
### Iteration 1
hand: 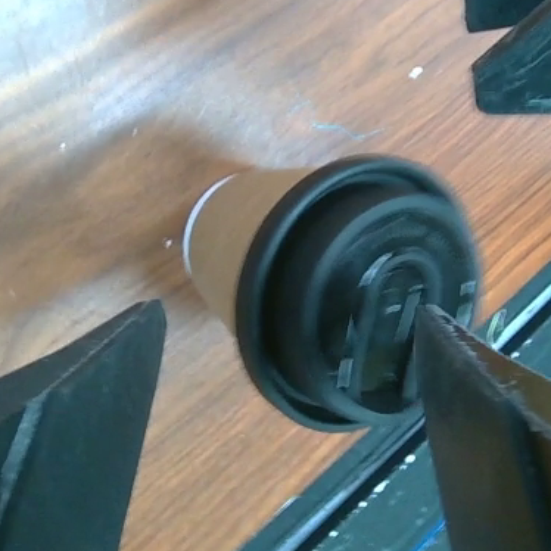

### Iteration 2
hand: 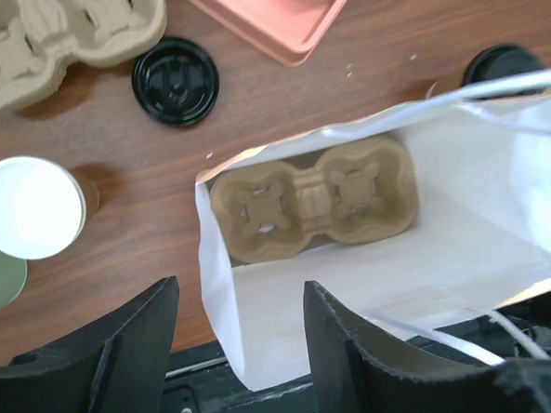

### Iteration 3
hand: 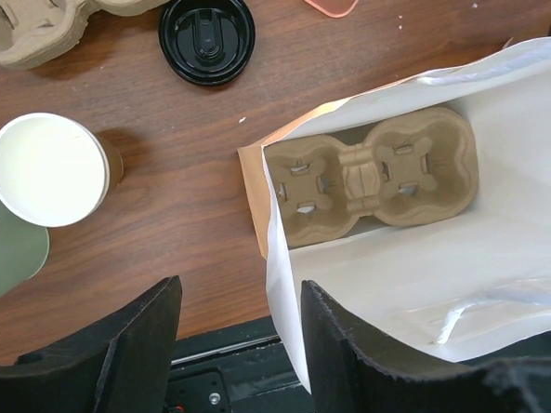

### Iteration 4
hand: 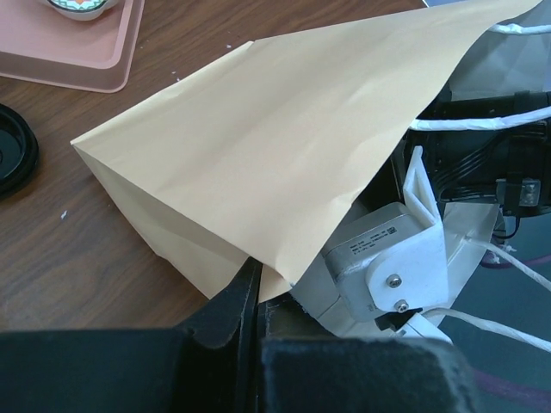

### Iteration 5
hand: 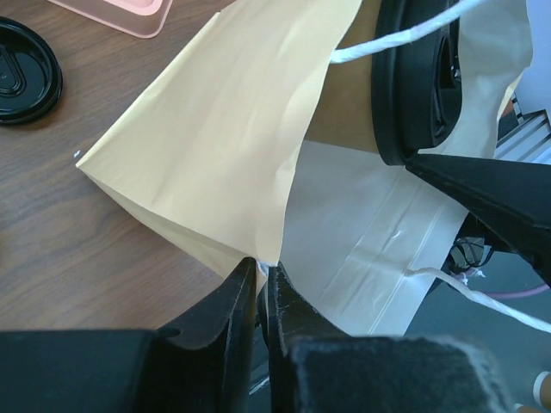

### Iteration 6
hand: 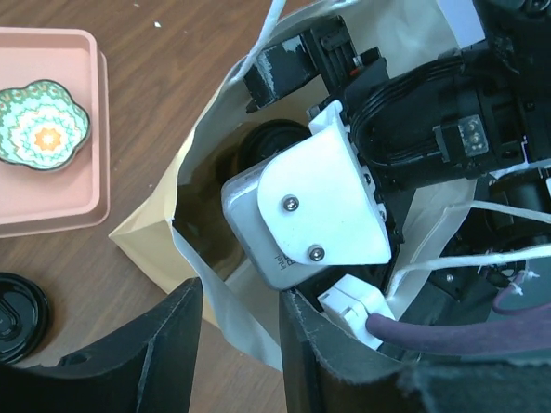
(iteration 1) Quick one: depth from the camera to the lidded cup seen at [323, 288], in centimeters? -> 15.5 centimeters.
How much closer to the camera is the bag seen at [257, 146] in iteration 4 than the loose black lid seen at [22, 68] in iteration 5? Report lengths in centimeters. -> 14.3 centimeters.
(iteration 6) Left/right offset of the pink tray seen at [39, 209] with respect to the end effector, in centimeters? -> 22.7 centimeters to the left.
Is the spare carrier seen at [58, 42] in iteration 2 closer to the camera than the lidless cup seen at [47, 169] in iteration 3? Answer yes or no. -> No.
